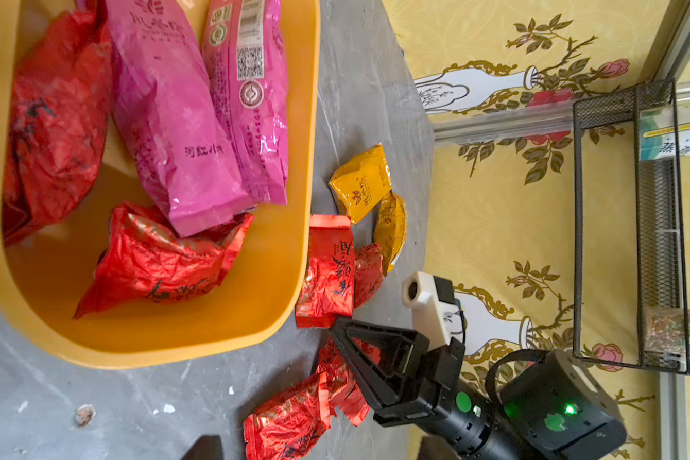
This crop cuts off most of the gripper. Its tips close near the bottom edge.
(1) So is the orange-yellow tea bag at column 361, row 180 closer to the fingertips, or the red tea bag at column 327, row 287? Answer in a sentence.
Solution: Checking the orange-yellow tea bag at column 361, row 180 against the red tea bag at column 327, row 287, the one nearer my gripper is the red tea bag.
